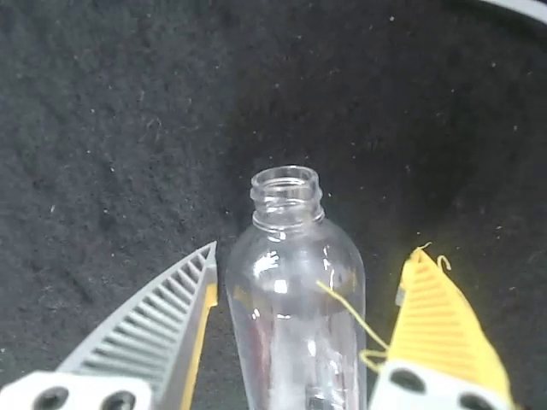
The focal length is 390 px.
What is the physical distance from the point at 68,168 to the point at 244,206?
0.061 meters

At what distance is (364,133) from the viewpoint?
12.3 centimetres

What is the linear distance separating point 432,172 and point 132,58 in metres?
0.100

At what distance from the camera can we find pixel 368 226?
135 mm

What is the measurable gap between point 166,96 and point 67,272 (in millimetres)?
80

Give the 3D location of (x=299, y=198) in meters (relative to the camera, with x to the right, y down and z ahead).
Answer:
(0.010, 0.000, 0.108)

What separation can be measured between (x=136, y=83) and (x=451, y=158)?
102 mm

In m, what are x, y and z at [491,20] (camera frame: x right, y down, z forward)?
(0.064, -0.050, 0.109)

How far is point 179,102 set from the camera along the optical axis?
122mm

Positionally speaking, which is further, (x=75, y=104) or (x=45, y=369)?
(x=45, y=369)

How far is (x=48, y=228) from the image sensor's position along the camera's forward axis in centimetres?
14.3

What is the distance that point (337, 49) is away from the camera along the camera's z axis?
11.4 centimetres

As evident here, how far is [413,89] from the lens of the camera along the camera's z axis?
11.7 centimetres

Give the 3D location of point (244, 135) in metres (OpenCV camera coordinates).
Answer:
(-0.006, -0.021, 0.125)

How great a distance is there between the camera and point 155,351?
84mm

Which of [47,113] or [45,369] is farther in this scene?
[45,369]

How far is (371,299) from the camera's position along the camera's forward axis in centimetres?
14.6

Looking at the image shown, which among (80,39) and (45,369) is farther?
(45,369)

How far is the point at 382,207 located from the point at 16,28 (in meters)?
0.128

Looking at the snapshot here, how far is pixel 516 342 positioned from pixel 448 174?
76 millimetres

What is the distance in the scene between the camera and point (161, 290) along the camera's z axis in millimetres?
102
